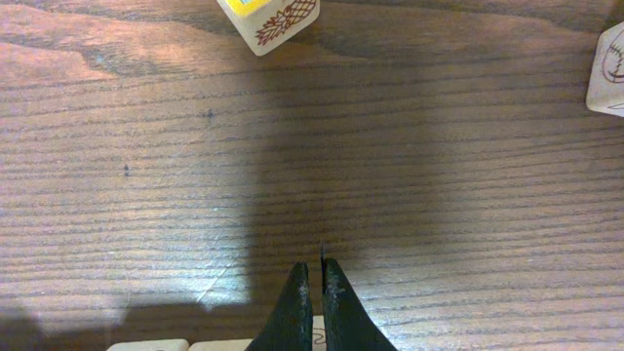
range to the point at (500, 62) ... 11.8 cm.
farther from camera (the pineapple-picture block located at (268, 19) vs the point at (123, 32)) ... The point at (123, 32).
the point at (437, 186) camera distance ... 11.7 cm.
